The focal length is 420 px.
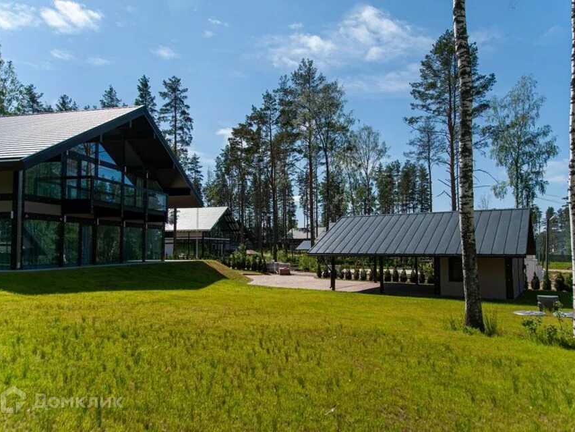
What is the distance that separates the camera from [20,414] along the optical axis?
11.2 ft

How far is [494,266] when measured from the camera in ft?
52.3

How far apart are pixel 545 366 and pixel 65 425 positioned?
17.8 feet

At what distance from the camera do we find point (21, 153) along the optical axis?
13412mm

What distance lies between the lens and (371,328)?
24.6 feet

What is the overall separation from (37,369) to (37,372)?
0.29 ft

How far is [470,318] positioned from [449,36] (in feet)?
70.6

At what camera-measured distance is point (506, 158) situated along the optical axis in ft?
89.2

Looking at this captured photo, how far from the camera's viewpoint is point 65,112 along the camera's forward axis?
1985 centimetres

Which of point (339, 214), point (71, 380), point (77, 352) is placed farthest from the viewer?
point (339, 214)

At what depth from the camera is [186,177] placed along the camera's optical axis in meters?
23.6

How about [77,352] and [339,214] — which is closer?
[77,352]

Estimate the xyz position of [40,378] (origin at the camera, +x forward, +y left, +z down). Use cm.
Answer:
(413, 241, 158)

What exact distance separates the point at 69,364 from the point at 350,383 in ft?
9.99

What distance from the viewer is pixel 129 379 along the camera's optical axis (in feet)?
14.0

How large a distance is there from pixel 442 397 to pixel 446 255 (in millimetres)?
12136

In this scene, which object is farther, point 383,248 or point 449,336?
point 383,248

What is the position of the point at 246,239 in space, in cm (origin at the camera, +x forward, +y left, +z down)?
(6153, 603, 342)

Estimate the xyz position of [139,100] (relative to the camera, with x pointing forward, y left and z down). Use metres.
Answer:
(36.86, 12.99, -10.09)

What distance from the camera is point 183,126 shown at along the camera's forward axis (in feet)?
119

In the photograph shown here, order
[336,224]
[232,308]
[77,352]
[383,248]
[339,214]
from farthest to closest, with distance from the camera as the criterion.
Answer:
[339,214] → [336,224] → [383,248] → [232,308] → [77,352]

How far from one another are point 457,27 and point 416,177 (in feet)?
173

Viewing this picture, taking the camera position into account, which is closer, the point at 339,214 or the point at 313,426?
the point at 313,426
